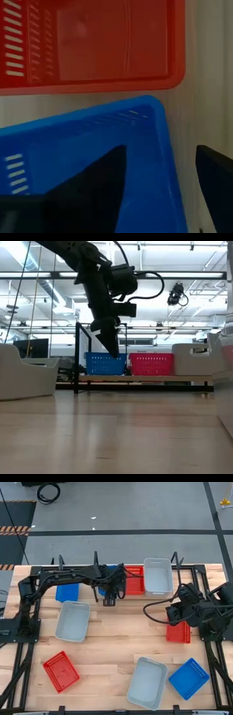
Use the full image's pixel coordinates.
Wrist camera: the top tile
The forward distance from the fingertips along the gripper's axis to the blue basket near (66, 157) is 7.8 cm.
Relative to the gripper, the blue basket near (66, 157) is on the left.
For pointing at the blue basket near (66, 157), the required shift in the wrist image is down.
